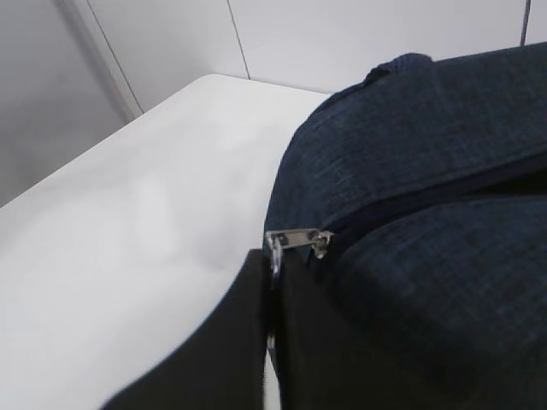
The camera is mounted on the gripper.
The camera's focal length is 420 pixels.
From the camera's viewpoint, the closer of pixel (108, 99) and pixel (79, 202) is pixel (79, 202).
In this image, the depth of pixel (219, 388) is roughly 6.1 centimetres.
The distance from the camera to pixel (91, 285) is 42.4 centimetres.
